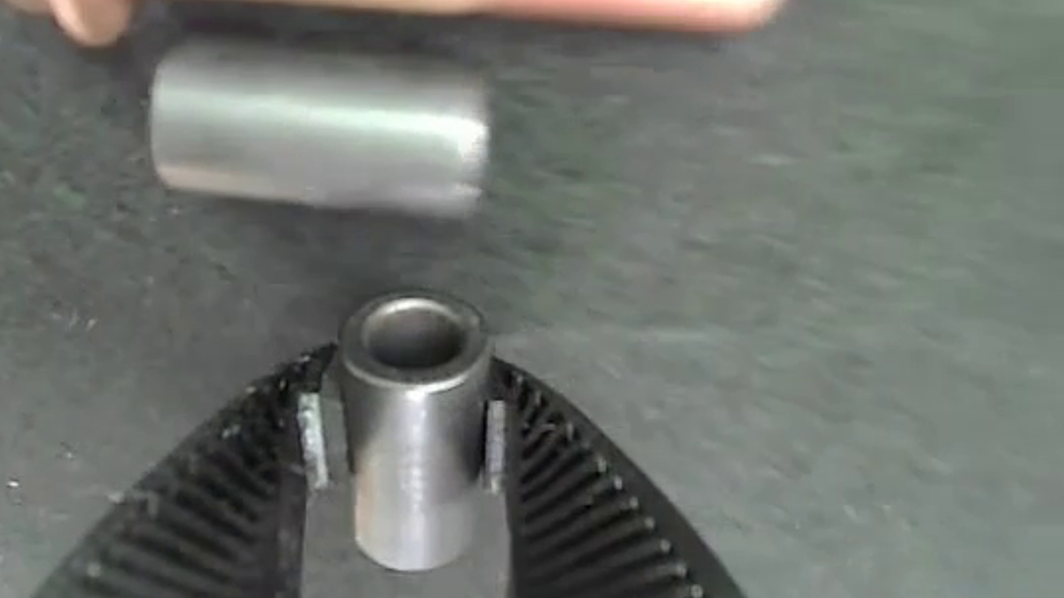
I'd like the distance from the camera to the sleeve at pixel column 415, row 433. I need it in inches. about 5in
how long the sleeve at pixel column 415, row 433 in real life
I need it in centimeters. about 4cm
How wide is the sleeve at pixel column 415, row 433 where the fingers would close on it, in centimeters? about 2cm
